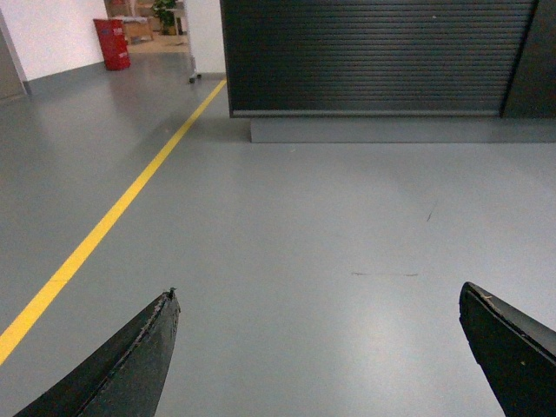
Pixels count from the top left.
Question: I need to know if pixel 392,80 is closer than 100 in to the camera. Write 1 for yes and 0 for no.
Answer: 1

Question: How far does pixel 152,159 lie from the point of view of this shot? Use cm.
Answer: About 168 cm.

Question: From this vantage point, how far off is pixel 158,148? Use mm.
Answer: 1814 mm, roughly.

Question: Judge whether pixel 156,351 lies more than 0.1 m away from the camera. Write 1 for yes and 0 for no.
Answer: 0

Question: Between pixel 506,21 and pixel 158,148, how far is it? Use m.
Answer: The distance is about 1.73 m.

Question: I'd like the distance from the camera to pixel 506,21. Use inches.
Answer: About 60 in.

